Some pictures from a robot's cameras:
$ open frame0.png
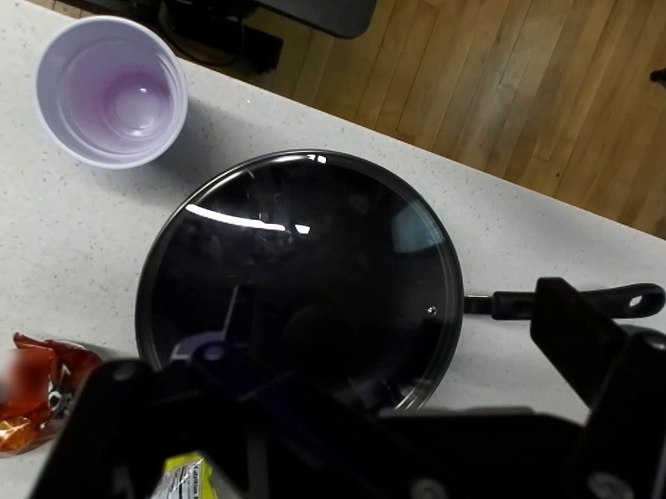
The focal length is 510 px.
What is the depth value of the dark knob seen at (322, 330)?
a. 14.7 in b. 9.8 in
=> a. 14.7 in
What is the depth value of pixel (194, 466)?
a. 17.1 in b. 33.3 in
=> a. 17.1 in
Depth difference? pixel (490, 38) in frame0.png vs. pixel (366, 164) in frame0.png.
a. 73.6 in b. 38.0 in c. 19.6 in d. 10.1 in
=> b. 38.0 in
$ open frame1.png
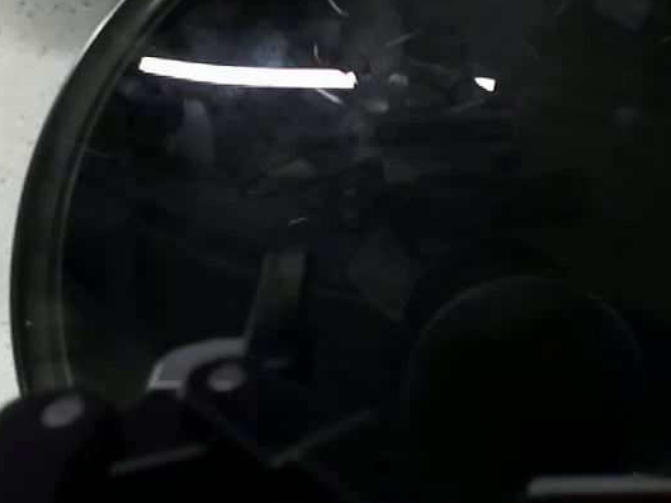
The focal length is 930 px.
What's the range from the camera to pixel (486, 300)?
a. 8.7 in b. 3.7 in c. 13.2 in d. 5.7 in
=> a. 8.7 in
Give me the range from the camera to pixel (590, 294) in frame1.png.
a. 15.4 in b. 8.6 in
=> b. 8.6 in
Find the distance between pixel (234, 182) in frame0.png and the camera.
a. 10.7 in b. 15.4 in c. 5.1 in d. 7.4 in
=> b. 15.4 in
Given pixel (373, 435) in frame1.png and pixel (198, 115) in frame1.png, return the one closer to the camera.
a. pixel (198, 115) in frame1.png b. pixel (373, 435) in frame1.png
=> b. pixel (373, 435) in frame1.png
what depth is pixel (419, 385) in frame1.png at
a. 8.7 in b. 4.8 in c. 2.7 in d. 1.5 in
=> a. 8.7 in
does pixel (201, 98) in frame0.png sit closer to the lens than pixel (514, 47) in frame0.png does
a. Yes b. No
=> a. Yes
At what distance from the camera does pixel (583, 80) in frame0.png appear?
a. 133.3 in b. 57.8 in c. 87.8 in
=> b. 57.8 in
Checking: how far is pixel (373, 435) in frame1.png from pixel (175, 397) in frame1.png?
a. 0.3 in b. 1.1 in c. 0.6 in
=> b. 1.1 in
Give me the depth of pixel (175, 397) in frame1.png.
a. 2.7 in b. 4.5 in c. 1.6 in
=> b. 4.5 in
